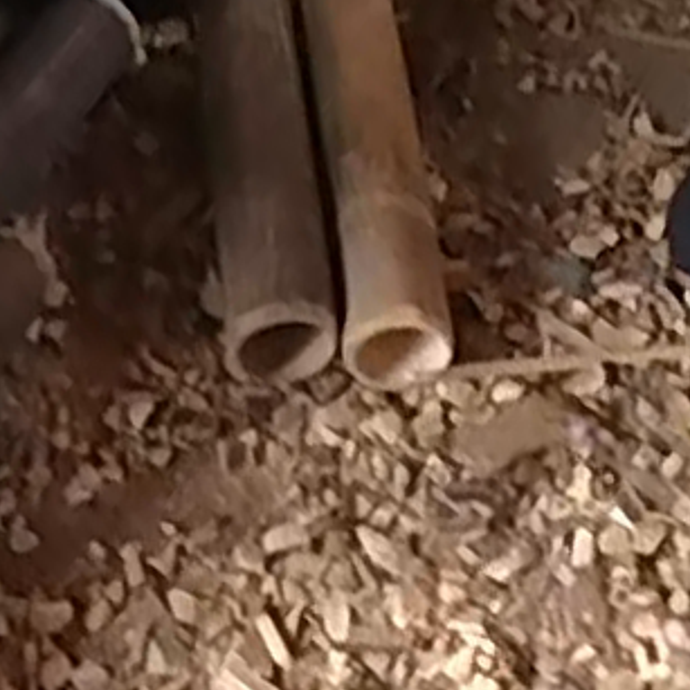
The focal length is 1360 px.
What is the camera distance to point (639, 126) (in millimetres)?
786

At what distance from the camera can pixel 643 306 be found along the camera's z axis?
0.708 metres

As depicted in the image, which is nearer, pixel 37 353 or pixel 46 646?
pixel 46 646

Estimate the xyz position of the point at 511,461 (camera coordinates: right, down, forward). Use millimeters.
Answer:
(81, 57, 663)

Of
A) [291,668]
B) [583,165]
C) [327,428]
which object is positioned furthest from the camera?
[583,165]

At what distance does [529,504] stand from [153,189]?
0.931 ft

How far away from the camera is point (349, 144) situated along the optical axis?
2.316ft

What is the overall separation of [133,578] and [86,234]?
0.214 meters

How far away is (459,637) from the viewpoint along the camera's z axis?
619 millimetres

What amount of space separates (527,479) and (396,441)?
0.067 metres

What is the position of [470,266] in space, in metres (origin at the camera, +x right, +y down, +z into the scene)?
(0.068, -0.043, 0.732)

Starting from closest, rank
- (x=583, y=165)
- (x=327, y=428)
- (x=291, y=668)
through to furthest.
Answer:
(x=291, y=668)
(x=327, y=428)
(x=583, y=165)

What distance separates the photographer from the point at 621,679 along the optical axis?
1.990ft

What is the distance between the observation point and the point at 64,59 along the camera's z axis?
0.732m

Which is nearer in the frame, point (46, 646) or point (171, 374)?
point (46, 646)

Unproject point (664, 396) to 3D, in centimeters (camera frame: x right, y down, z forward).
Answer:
(16.0, 2.6, 67.8)

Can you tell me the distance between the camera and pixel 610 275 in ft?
2.380

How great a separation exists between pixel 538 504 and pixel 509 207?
18.5cm

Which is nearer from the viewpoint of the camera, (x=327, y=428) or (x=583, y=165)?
(x=327, y=428)

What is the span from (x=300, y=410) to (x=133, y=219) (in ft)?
0.541

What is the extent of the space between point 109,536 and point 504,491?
0.623 feet

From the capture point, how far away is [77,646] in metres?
0.625

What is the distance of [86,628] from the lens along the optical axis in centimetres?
63.0
